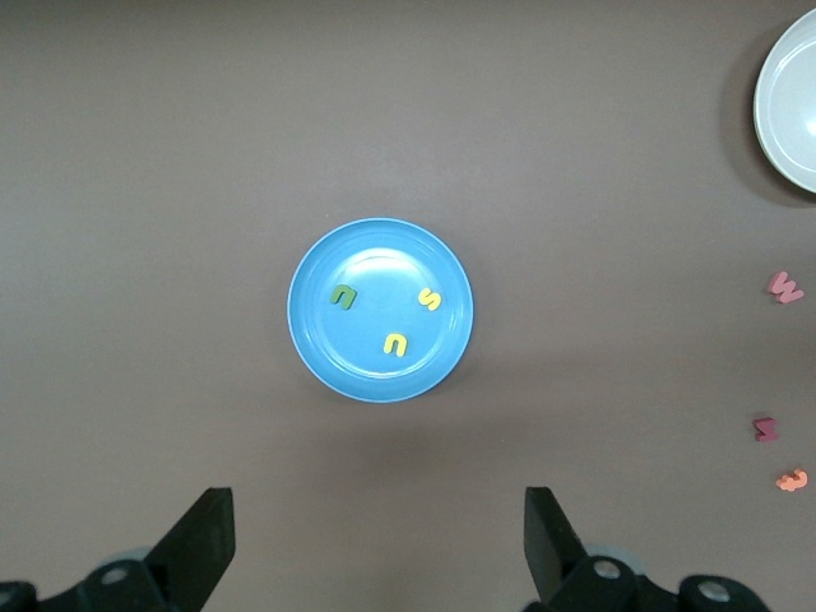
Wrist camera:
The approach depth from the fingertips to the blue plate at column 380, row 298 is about 387 millimeters.
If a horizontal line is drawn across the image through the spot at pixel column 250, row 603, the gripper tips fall above it.
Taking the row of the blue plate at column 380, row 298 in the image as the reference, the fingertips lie below it.
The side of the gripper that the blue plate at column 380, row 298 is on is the left.
